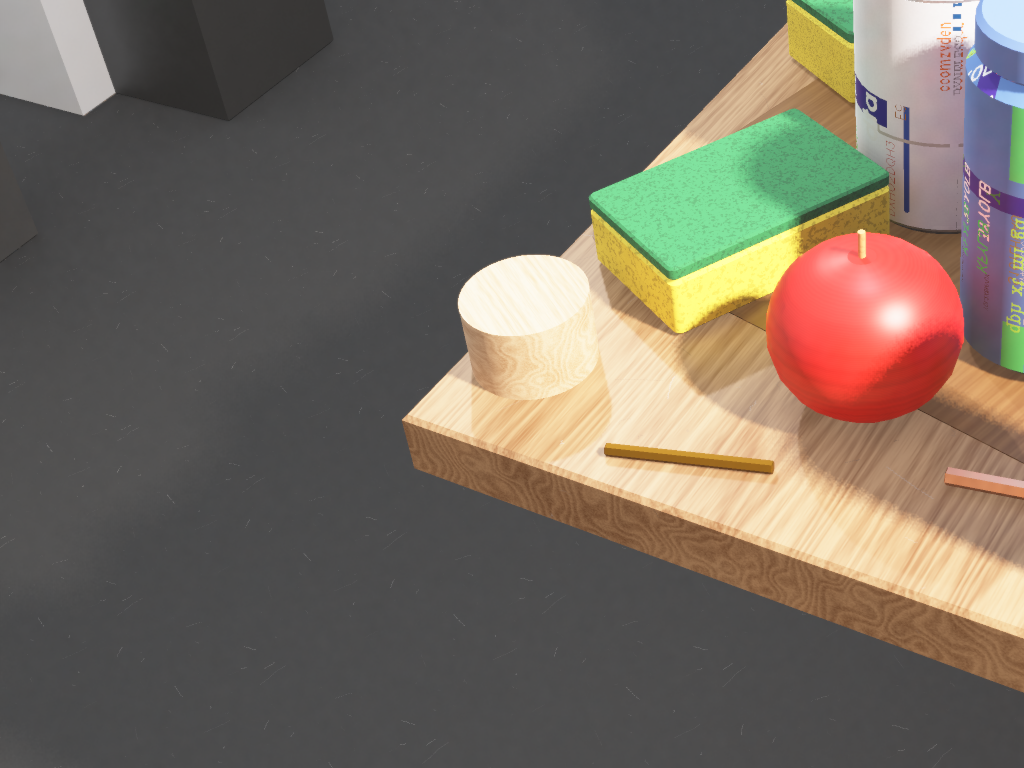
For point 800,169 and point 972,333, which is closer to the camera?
point 972,333

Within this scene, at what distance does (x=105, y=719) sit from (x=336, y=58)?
43.82 inches

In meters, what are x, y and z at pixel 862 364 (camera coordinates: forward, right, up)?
(0.545, 0.117, 0.006)

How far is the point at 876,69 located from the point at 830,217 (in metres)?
0.059

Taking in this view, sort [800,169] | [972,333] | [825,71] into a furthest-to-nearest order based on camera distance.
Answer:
[825,71]
[800,169]
[972,333]

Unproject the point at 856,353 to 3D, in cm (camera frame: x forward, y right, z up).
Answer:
(54.5, 11.4, 1.0)

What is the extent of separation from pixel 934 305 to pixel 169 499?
115.3cm

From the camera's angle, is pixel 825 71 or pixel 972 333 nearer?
pixel 972 333

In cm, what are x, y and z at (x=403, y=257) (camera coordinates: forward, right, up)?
(184.2, -12.2, 14.2)

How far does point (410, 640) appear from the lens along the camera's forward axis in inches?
55.25

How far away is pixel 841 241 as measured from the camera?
22.31 inches

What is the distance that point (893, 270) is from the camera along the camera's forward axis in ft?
1.804

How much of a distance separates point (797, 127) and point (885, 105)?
51mm

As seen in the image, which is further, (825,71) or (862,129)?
(825,71)

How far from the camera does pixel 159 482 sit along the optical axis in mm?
1612

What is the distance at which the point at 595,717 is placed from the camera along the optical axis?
1.310 metres

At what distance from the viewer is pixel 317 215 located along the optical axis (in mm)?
1935

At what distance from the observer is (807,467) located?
1.879 feet

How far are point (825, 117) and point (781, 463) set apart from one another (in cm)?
22.6

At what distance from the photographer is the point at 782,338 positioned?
562mm

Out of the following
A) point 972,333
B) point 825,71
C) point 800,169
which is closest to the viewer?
point 972,333

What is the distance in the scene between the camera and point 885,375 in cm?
54.6

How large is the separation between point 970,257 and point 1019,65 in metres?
0.084
